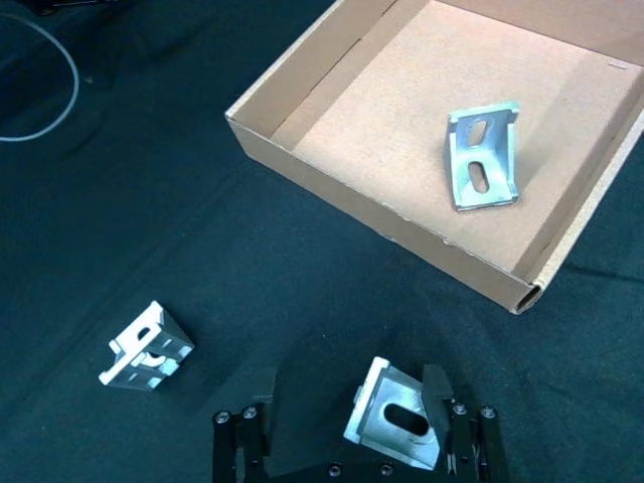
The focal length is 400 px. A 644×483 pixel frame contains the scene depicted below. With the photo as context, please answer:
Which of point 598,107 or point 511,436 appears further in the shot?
point 598,107

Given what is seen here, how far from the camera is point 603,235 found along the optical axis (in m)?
0.216

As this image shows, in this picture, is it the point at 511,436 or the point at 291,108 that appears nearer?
the point at 511,436

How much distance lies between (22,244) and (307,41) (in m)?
0.242

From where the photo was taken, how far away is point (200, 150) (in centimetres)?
28.7

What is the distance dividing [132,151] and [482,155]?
0.247m

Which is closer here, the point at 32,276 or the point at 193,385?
the point at 193,385

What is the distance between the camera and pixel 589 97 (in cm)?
25.5

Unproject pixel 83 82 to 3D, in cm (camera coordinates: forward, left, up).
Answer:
(33.8, 20.5, 13.8)

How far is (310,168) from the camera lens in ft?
0.733

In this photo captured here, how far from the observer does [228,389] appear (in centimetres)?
21.2

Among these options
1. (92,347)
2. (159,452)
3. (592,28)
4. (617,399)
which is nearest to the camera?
(617,399)

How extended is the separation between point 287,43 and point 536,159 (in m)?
0.212

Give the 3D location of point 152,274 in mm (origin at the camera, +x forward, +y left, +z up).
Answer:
(250, 107, -20)

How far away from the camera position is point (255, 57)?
12.65 inches

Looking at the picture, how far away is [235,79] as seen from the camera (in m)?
0.313

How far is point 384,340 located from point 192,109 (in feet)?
0.741

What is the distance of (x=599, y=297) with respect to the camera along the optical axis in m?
0.203

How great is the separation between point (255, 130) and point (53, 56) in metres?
0.241

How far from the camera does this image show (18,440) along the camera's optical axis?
0.219m

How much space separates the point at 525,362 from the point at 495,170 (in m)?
0.110

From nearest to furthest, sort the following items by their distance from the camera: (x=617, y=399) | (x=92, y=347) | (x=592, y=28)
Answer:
(x=617, y=399) < (x=92, y=347) < (x=592, y=28)

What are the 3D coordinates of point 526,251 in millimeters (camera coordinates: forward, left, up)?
(217, -113, -5)
